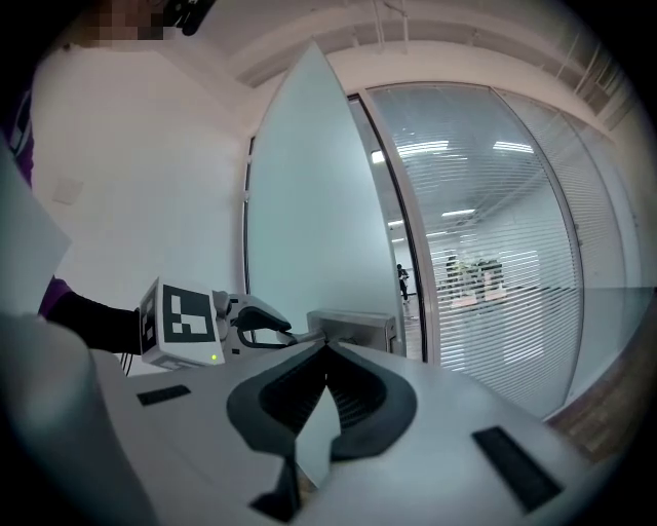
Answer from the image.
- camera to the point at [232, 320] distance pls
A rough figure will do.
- Around 17 cm.
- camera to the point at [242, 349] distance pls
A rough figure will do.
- Around 16 cm.
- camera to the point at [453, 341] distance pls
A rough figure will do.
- Around 48 cm.
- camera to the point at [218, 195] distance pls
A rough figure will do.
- Around 77 cm.
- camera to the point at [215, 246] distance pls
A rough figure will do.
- Around 73 cm.
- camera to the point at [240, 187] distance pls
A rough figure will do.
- Around 91 cm.
